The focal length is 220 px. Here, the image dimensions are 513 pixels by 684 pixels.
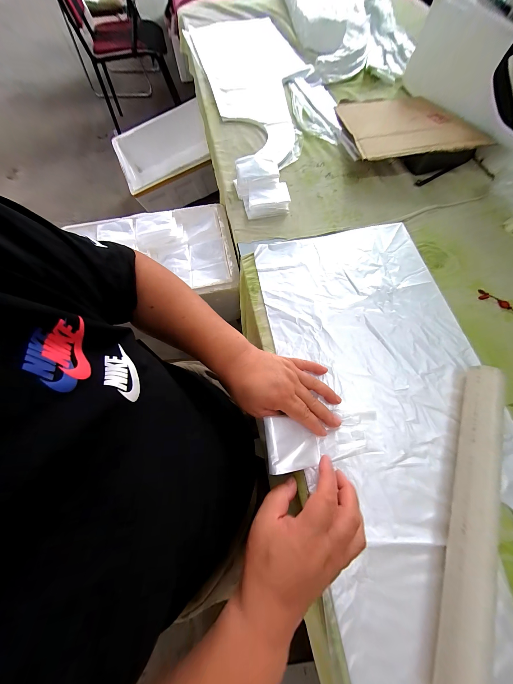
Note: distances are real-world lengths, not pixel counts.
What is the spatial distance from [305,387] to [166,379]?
0.181 meters

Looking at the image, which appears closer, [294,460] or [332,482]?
[332,482]

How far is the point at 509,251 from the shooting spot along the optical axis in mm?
408

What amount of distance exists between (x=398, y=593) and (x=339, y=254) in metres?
0.487

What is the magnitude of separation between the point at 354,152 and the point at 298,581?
0.762 m

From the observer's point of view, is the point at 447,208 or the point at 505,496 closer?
the point at 505,496

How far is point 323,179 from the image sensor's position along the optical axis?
507 mm

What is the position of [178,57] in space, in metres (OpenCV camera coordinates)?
(-0.581, -2.109, 1.611)

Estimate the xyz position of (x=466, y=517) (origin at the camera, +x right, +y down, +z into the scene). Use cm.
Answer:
(24.0, 20.0, 24.9)

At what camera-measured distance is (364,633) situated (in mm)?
235

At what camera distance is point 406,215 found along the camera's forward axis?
448mm

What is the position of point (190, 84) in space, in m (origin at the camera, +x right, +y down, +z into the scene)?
(-0.512, -1.987, 1.679)

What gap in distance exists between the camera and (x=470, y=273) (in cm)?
39.7

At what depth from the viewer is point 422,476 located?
0.287 metres

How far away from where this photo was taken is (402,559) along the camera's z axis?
10.16 inches

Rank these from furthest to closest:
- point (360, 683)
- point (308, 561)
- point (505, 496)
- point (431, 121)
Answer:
point (431, 121) → point (505, 496) → point (360, 683) → point (308, 561)

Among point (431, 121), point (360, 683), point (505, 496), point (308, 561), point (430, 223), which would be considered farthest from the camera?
point (431, 121)

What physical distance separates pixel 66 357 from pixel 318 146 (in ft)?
2.254

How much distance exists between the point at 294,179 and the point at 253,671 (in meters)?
0.727

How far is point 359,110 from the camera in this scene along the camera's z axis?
564 mm

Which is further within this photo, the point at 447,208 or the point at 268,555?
the point at 447,208

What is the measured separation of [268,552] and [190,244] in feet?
1.905

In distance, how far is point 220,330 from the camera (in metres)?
0.296
